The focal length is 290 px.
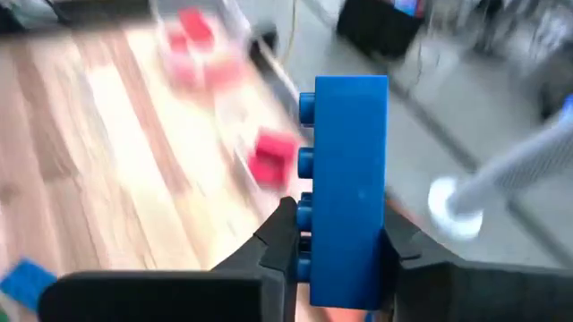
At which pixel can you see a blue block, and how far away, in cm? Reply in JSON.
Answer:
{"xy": [341, 187], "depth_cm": 8.0}

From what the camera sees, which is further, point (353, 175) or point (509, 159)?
point (509, 159)

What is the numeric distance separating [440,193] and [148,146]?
149.1 cm

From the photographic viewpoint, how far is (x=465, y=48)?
245.5 cm

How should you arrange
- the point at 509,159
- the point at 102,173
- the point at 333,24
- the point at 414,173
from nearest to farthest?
the point at 102,173 < the point at 509,159 < the point at 414,173 < the point at 333,24

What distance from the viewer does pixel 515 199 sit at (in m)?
1.640

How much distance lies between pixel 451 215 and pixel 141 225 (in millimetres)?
1504

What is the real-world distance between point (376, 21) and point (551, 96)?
156.0 cm

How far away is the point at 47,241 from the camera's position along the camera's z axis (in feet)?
1.068

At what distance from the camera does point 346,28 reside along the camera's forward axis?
6.755ft

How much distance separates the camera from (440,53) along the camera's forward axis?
7.642 ft

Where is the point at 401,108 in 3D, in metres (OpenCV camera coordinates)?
(0.714, -0.358, 1.867)

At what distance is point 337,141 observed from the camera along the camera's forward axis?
0.081 metres

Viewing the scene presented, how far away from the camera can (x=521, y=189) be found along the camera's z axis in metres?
1.180

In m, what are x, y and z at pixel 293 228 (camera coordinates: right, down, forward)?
(0.001, 0.018, 0.080)

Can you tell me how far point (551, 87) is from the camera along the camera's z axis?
232.0cm

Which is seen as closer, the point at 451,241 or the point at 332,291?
the point at 332,291

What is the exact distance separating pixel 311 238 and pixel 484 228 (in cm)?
175.5
